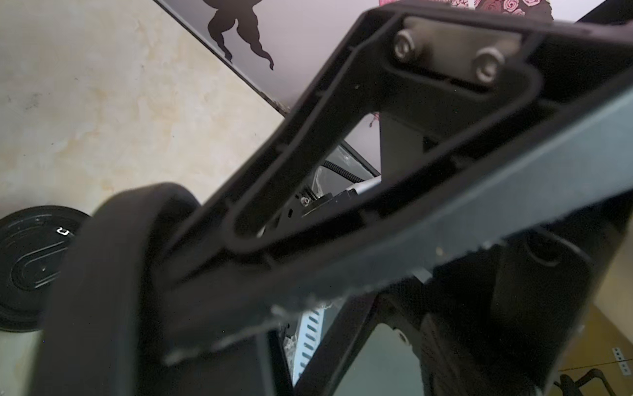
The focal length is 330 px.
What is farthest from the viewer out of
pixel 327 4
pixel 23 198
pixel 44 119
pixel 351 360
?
pixel 327 4

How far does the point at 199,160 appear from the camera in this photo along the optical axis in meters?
0.471

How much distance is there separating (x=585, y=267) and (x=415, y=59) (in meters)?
0.062

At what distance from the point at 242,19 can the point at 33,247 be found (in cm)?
47.4

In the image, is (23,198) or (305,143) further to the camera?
(23,198)

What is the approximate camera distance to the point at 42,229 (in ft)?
0.978

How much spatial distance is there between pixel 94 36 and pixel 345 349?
49.8cm

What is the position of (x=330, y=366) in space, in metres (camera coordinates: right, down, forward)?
(0.005, 0.048, 0.110)

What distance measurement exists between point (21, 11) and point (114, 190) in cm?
22.5

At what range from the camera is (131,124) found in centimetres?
41.9

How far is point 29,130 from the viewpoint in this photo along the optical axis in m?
0.343

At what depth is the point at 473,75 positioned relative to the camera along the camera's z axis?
6.9 centimetres

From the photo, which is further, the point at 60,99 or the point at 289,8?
the point at 289,8

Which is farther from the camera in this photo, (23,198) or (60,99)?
(60,99)

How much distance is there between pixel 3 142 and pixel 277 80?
17.79 inches

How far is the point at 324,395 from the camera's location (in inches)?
4.09

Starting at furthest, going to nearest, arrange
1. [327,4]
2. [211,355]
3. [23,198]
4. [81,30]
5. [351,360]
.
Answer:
[327,4] → [81,30] → [23,198] → [351,360] → [211,355]

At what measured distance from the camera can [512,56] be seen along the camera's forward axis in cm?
6.0

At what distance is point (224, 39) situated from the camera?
63.5cm

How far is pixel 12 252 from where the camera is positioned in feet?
0.944

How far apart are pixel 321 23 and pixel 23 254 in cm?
51.1

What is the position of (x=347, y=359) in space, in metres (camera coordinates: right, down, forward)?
(0.010, 0.048, 0.112)

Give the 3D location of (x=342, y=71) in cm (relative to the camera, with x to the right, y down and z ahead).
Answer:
(0.6, -2.9, 7.6)
